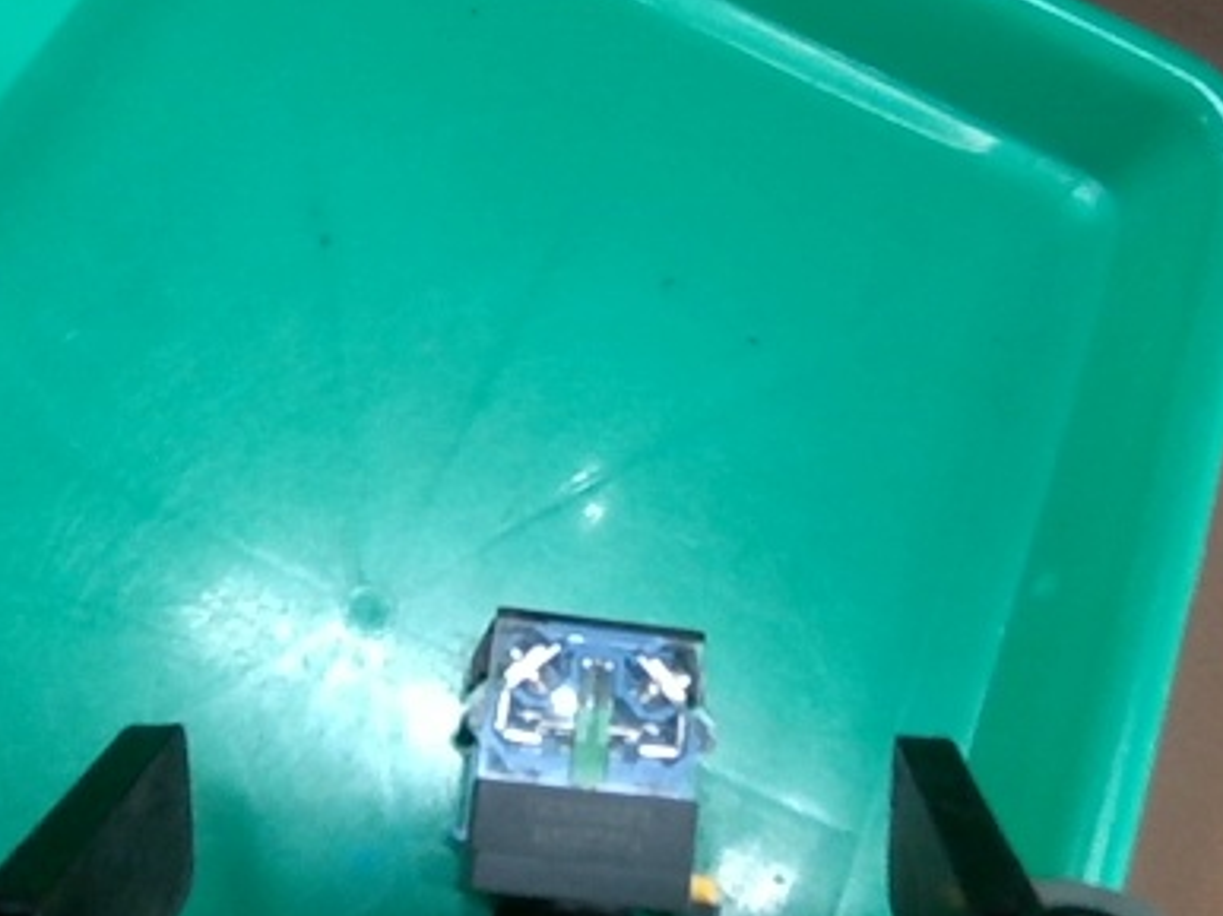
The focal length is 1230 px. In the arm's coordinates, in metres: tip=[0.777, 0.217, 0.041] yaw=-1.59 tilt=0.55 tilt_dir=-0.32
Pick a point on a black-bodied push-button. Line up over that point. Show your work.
Black-bodied push-button: at (587, 746)
Where the gripper would land: (538, 775)
Offset right in the image ≈ 0.007 m
Offset up in the image ≈ 0.004 m
Image right, in the arm's axes = (cos(yaw), sin(yaw)) = (cos(-1.59), sin(-1.59)) = (-0.019, -1.000)
Image up, in the arm's axes = (-sin(yaw), cos(yaw)) = (1.000, -0.019)
Move = offset right * image right + offset up * image up = 0.007 * (-0.019, -1.000) + 0.004 * (1.000, -0.019) = (0.004, -0.007) m
New position = tip + move = (0.777, 0.217) + (0.004, -0.007) = (0.781, 0.210) m
Length of the move = sqrt(0.004^2 + (-0.007)^2) = 0.008 m
Already lined up (within 0.02 m)? 0.008 < 0.02, so yes
